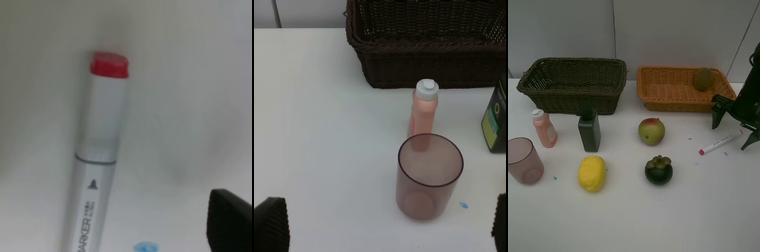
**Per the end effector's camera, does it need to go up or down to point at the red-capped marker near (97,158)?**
Up

